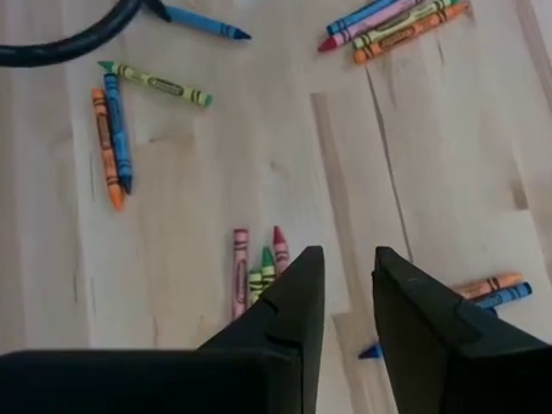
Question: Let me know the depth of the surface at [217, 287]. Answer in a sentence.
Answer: It's roughly 273 millimeters from the lens.

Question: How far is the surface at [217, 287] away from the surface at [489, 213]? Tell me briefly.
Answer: Estimated: 190 millimeters.

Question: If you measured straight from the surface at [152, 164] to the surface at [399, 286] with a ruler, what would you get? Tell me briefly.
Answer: Around 245 millimeters, point to point.

